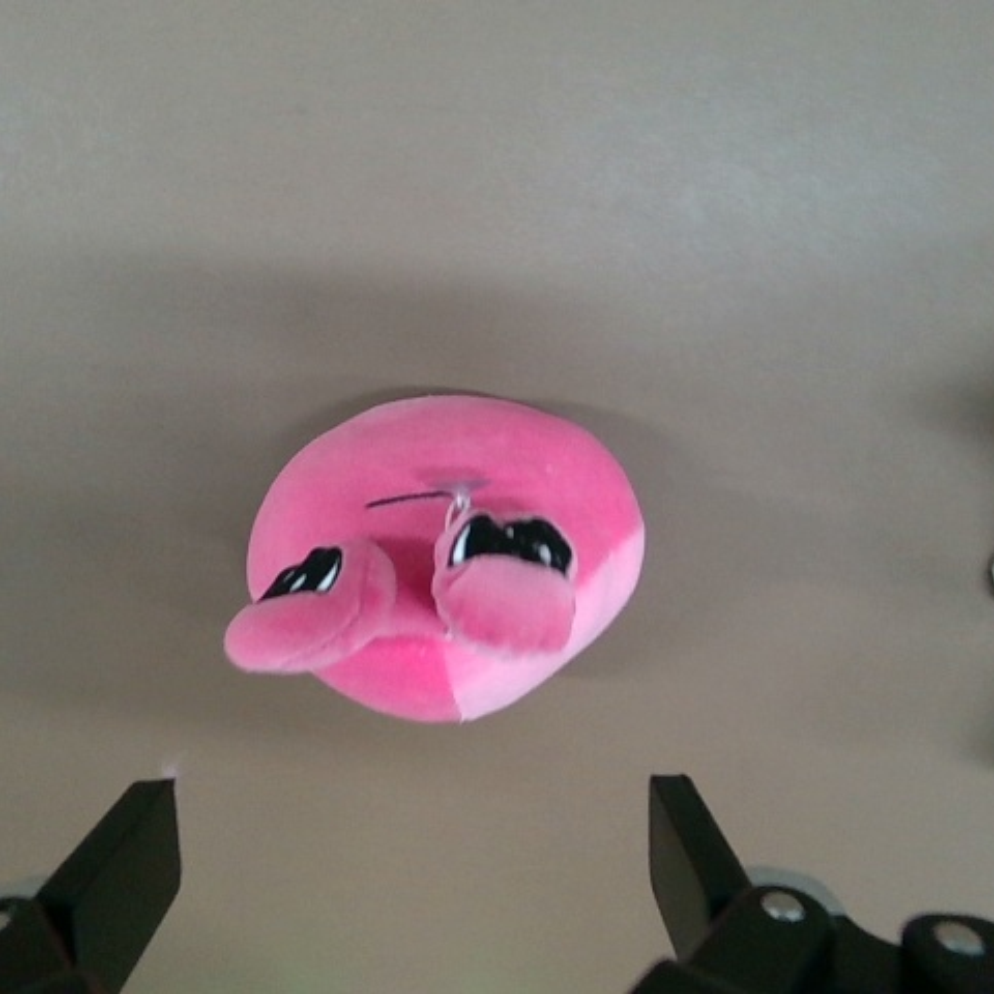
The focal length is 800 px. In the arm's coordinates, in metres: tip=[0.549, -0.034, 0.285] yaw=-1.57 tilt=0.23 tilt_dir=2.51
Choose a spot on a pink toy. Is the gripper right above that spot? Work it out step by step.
Pink toy: pixel (446, 547)
Where the gripper would land: (472, 592)
Error right in the picture ≈ -0.011 m
Error up in the picture ≈ 0.008 m
Picture right, in the arm's axes = (cos(yaw), sin(yaw)) = (cos(-1.57), sin(-1.57)) = (0.001, -1.000)
Picture up, in the arm's axes = (-sin(yaw), cos(yaw)) = (1.000, 0.001)
Move = error right * picture right + error up * picture up = -0.011 * (0.001, -1.000) + 0.008 * (1.000, 0.001) = (0.008, 0.011) m
Goal = tip + move = (0.549, -0.034) + (0.008, 0.011) = (0.557, -0.023) m
Distance to move = sqrt(0.008^2 + 0.011^2) = 0.014 m
Lined up (within 0.02 m)? 0.014 < 0.02, so yes
